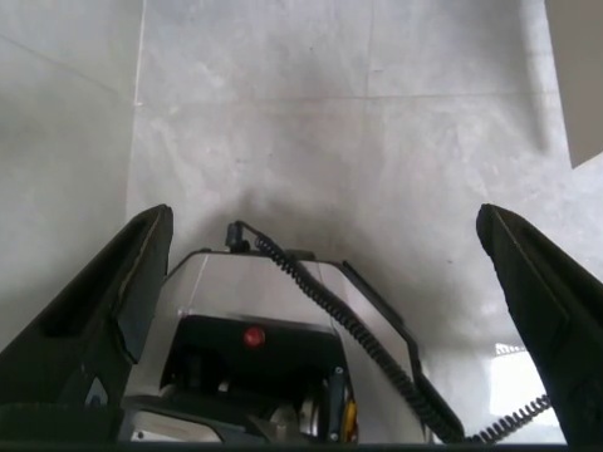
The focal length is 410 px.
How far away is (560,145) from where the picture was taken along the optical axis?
2.460 feet

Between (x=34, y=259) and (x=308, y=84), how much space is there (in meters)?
0.693

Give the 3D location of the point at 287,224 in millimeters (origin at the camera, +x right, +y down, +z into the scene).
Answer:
(-32, -4, 899)

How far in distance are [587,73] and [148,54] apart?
0.959 meters

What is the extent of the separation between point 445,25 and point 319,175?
0.401 m

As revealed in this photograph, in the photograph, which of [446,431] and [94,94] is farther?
[94,94]

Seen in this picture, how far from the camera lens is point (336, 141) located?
88.5cm

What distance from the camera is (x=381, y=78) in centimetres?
86.8

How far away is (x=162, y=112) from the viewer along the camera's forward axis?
102.0cm

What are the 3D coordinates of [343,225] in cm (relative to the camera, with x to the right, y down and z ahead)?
(8.8, -0.1, 86.1)

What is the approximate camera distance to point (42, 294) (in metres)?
0.857

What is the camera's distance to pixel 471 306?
771 millimetres

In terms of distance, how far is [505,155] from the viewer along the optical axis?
2.556ft

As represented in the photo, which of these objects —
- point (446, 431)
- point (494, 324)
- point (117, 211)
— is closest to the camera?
point (446, 431)

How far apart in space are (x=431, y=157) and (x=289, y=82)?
0.362m

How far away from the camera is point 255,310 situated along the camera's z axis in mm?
606

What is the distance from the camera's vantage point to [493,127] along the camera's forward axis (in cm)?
79.1

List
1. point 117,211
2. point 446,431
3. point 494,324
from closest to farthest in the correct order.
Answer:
1. point 446,431
2. point 494,324
3. point 117,211

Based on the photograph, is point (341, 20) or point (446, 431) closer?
point (446, 431)

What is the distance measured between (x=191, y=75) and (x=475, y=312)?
2.748ft

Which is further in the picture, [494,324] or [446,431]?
[494,324]

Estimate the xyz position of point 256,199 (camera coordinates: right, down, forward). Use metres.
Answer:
(-0.101, -0.061, 0.927)

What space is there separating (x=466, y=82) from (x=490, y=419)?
64.7 cm
